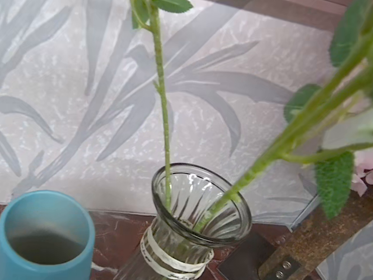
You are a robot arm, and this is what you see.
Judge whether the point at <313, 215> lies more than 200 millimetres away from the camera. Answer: yep
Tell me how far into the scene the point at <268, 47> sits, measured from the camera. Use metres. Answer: 0.470
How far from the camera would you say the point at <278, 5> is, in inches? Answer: 17.2
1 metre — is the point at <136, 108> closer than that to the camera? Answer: yep
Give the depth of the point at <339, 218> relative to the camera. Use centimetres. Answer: 44.0
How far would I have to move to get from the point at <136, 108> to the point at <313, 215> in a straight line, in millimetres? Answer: 292
